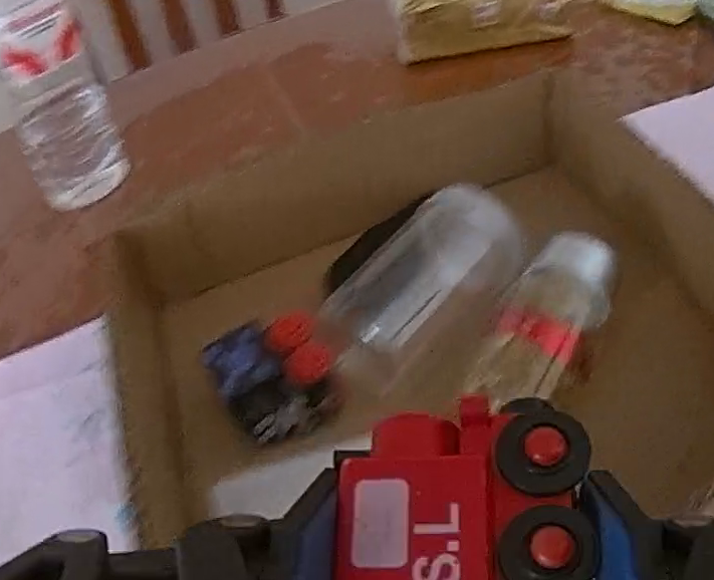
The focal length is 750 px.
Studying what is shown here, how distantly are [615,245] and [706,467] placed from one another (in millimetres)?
133

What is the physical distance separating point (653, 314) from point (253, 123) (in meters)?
0.322

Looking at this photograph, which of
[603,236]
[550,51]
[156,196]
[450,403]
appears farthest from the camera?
[550,51]

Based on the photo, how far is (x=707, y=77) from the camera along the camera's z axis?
48.2 cm

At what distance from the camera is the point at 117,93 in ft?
1.993

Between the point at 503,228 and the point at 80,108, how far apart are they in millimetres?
299

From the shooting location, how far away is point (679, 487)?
10.54 inches

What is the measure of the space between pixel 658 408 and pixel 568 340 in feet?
0.195

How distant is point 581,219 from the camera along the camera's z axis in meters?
0.382

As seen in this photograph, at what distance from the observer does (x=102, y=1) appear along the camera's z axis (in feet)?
3.640

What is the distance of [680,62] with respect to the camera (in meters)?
0.501

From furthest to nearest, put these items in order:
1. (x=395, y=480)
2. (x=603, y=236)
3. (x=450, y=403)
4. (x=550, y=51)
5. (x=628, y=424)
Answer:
(x=550, y=51), (x=603, y=236), (x=450, y=403), (x=628, y=424), (x=395, y=480)

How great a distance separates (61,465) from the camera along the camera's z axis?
344 millimetres

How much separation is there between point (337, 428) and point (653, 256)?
0.569 feet

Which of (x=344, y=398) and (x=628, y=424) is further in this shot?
(x=344, y=398)

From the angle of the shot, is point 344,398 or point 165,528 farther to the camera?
point 344,398

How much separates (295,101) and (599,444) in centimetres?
35.3

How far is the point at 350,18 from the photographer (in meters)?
0.623

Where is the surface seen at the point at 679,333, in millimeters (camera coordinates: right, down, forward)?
(144, 19, 314)

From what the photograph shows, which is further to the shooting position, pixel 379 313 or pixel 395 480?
pixel 379 313

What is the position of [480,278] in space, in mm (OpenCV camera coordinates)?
(52, -5, 311)

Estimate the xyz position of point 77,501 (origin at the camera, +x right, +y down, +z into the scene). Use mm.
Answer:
(-135, 98, 328)

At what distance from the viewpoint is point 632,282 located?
0.342 m
